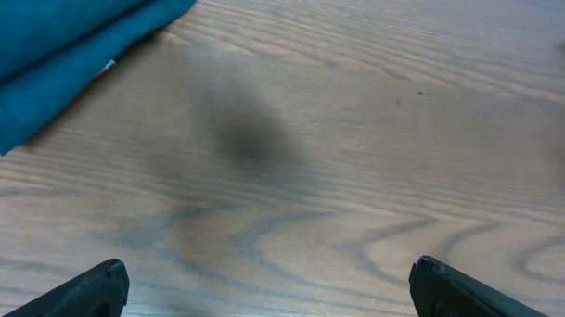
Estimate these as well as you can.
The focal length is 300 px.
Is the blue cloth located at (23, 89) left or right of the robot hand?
left
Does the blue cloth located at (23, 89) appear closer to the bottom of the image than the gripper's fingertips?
no
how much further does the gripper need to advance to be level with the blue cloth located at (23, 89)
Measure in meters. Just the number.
0.160
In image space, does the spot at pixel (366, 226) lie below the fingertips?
no
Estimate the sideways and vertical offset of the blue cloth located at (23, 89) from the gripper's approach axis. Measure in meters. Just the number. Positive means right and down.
[-0.189, -0.026]
